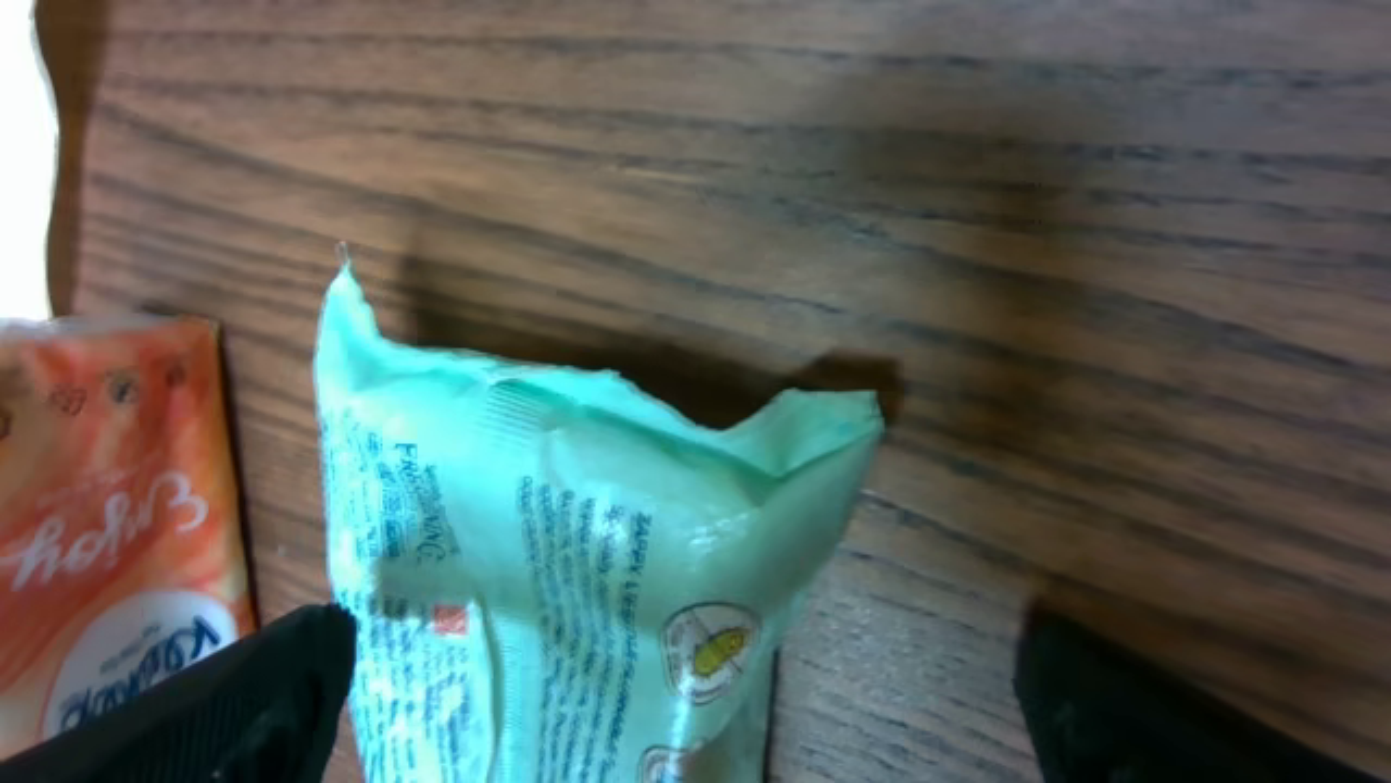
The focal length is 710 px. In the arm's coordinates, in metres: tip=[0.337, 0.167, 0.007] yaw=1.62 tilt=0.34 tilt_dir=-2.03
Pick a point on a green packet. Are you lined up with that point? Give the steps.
Green packet: at (581, 542)
Where the gripper would land: (687, 647)
Gap right in the image ≈ -0.010 m
Gap up in the image ≈ 0.020 m
Image right, in the arm's axes = (cos(yaw), sin(yaw)) = (cos(1.62), sin(1.62)) = (-0.049, 0.999)
Image up, in the arm's axes = (-sin(yaw), cos(yaw)) = (-0.999, -0.049)
Move = gap right · image right + gap up · image up = -0.010 · (-0.049, 0.999) + 0.020 · (-0.999, -0.049) = (-0.019, -0.011) m
Target = tip + move = (0.337, 0.167) + (-0.019, -0.011) = (0.318, 0.156) m
Length of the move = √((-0.019)² + (-0.011)²) = 0.022 m
Lined up (within 0.02 m)? 0.022 ≥ 0.02, so no
